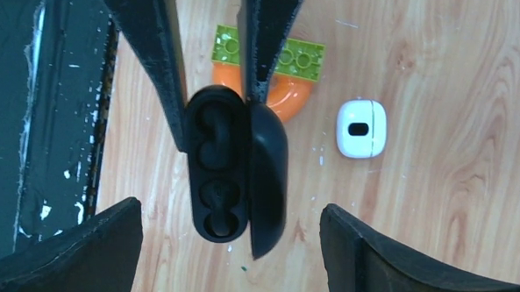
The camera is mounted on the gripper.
how far is the hand from the green brick @ [302, 55] at the finger tips
[cm] Answer: 22.1 centimeters
